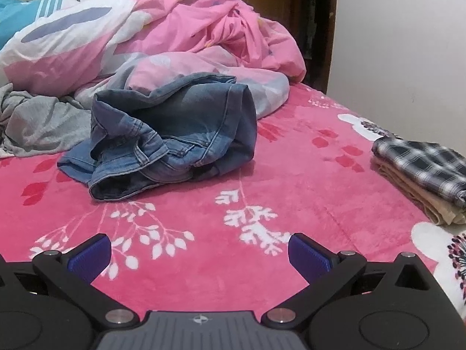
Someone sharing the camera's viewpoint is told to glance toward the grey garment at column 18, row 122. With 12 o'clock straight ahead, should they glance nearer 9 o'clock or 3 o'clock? 9 o'clock
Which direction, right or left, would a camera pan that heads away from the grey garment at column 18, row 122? right
